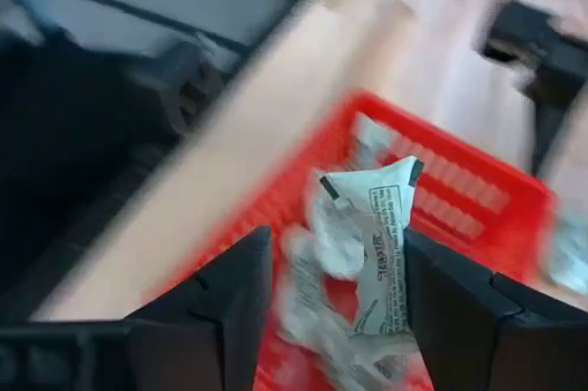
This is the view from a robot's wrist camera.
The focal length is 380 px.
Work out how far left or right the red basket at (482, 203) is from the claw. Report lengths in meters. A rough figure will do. Just about 0.08 m to the right.
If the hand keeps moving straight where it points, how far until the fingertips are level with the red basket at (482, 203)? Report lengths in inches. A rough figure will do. 3 in along the approach axis.
